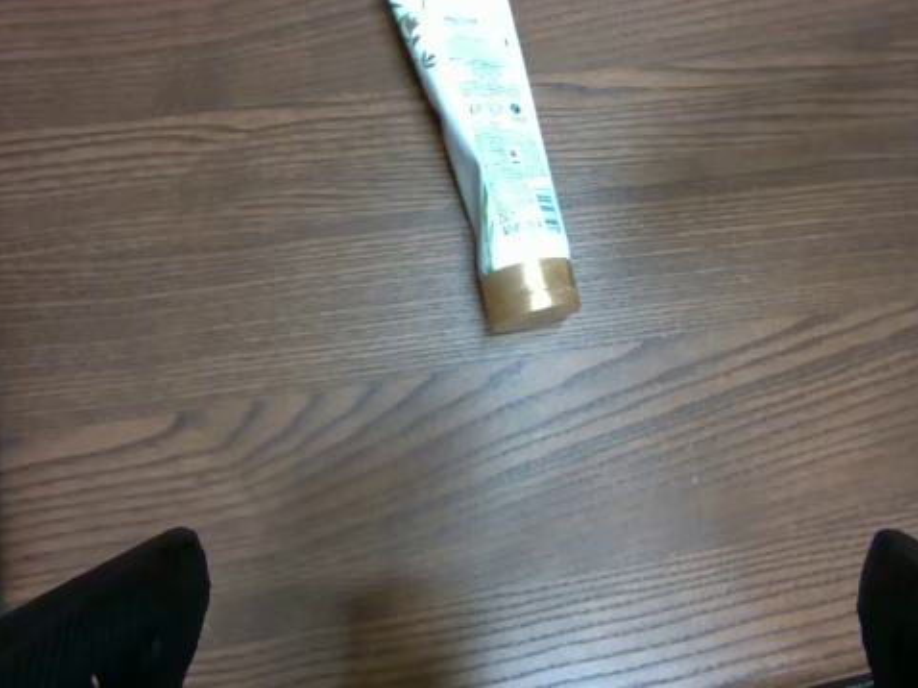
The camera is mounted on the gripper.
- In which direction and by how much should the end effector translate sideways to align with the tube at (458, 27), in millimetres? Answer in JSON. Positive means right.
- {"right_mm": -35}
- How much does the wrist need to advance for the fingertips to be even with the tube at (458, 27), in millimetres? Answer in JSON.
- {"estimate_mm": 300}
